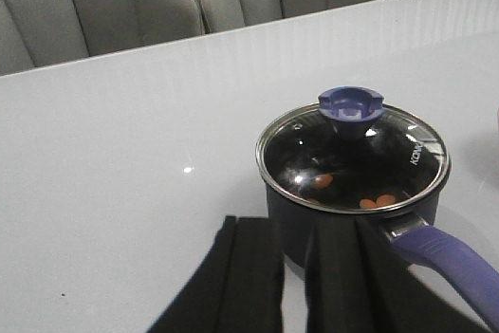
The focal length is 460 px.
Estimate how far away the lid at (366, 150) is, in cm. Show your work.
Real size ≈ 17.0 cm
Edge pixels: (256, 150), (446, 150)
Size in the image = 446 − 256 = 190 px
Distance = focal length × real size ÷ size in the image = 460 × 17.0 ÷ 190 = 41.2 cm
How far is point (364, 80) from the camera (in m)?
0.735
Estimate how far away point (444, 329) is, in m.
0.072
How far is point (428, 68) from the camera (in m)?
0.761
